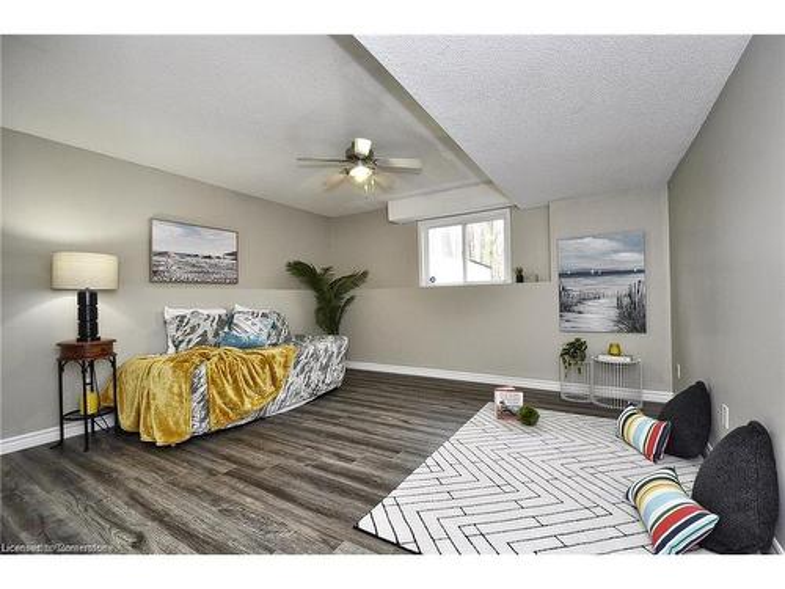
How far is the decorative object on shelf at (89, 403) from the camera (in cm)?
258.2
